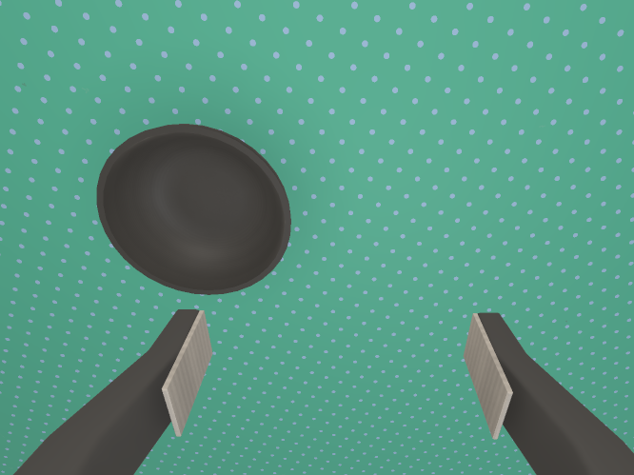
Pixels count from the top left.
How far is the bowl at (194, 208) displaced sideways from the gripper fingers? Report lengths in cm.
About 7.8 cm left, I think.

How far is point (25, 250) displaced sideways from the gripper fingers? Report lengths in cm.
About 18.1 cm left, I think.

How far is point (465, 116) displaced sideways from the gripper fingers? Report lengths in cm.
About 6.3 cm right, I think.

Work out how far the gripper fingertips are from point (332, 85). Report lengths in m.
The fingertips are 0.114 m from point (332, 85).

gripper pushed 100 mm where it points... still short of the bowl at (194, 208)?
nope

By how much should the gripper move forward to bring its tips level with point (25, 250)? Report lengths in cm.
Approximately 8.3 cm.

